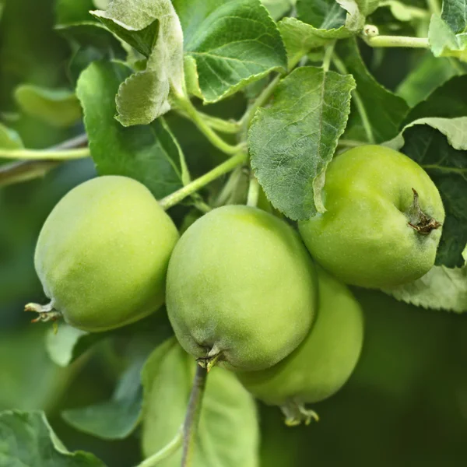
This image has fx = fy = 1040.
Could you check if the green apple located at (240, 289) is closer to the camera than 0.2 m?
no

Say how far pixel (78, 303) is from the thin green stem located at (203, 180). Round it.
about 0.06 m

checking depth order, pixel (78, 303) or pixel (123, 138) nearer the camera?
pixel (78, 303)

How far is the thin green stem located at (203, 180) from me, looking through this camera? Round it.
about 0.33 m

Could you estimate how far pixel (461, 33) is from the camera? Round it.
about 0.32 m

